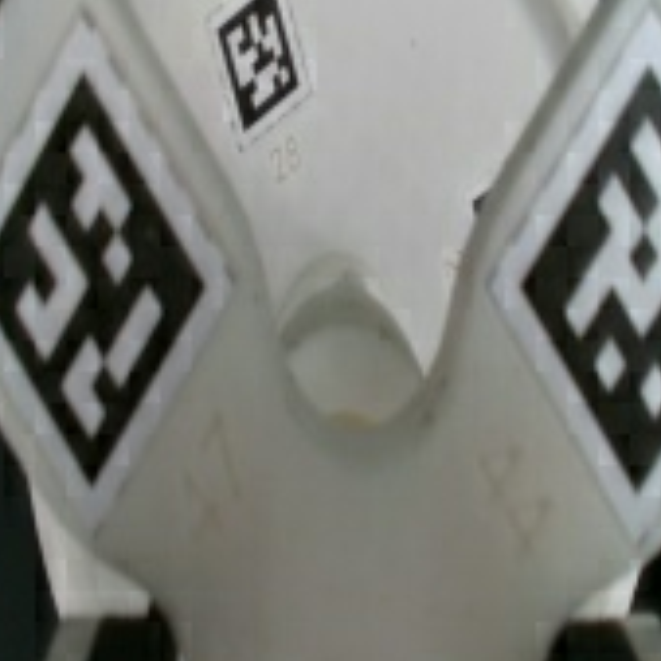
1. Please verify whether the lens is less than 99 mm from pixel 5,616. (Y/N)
N.
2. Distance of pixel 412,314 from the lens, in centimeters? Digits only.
20.4
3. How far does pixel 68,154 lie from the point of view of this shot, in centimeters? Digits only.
6.4
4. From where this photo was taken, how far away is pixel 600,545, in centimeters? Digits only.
7.1
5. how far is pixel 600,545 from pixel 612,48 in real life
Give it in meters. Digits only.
0.031
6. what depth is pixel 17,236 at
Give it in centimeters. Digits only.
6.5
